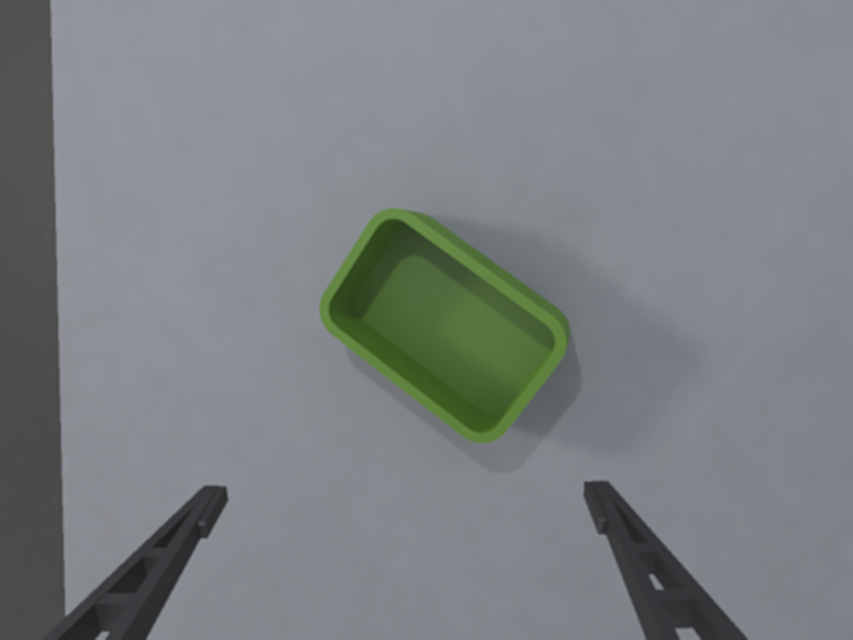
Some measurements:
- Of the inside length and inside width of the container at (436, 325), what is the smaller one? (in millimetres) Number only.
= 59
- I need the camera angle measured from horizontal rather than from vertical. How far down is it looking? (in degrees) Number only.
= 73
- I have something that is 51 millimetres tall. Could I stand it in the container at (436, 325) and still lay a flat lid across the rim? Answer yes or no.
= No.
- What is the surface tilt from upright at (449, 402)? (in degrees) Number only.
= 0
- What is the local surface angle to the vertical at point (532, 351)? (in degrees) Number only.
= 90
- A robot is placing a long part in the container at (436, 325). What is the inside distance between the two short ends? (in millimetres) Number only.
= 97
